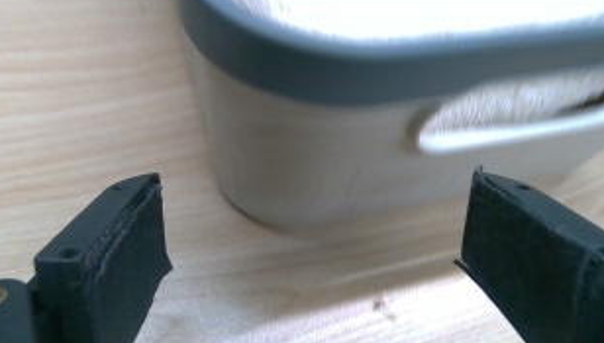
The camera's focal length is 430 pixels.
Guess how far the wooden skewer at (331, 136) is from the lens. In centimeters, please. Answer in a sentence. I can't tell, because I don't see any wooden skewer.
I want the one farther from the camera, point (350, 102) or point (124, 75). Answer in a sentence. It's point (124, 75).
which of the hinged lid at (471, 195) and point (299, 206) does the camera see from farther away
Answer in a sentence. No hinged lid in view, so I can't say.
